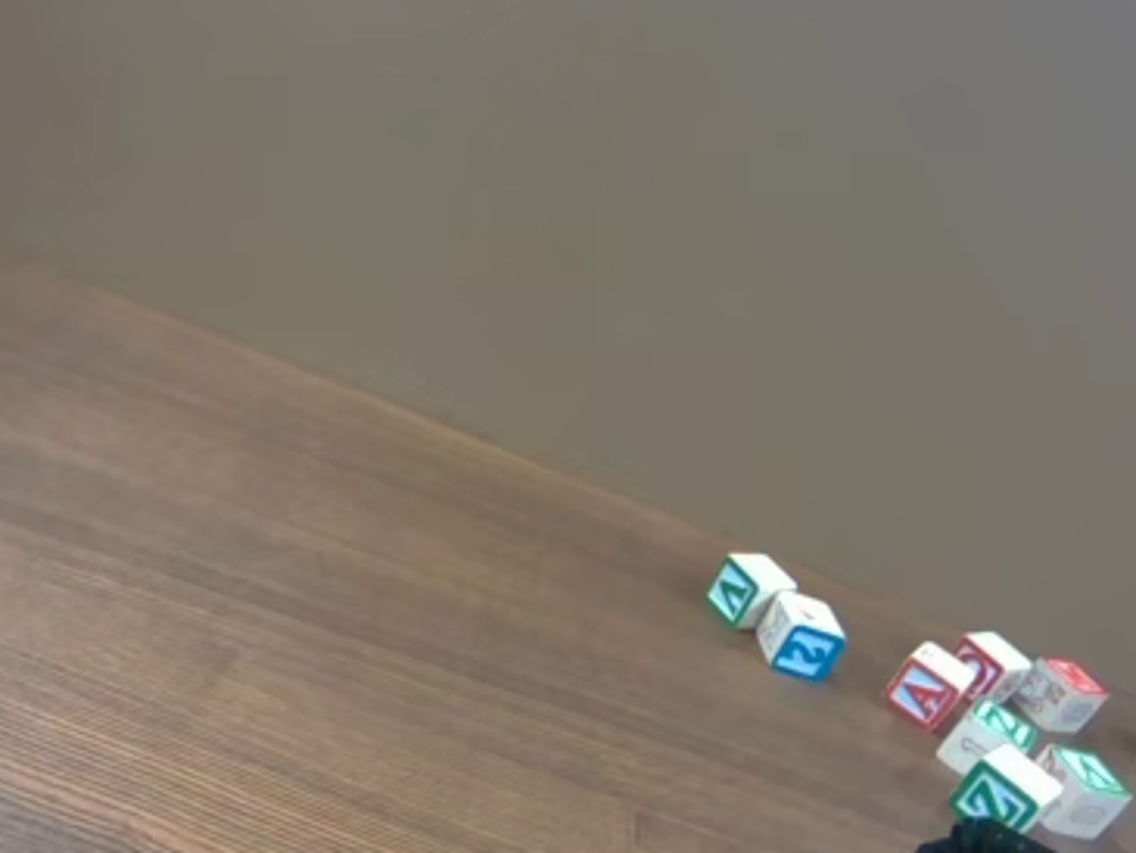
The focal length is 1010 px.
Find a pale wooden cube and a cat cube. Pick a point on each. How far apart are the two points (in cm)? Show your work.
Pale wooden cube: at (1090, 804), depth ~ 47.0 cm
Cat cube: at (801, 636), depth ~ 51.1 cm
Difference in the image plane ~ 14.4 cm
Depth difference = 51.1 - 47.0 = 4.1 cm
Total distance = sqrt(difference in the image plane**2 + depth difference**2) = sqrt(14.4**2 + 4.1**2) = 15.0 cm
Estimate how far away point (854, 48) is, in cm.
51.3
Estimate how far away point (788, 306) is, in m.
0.573
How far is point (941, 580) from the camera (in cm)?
63.8
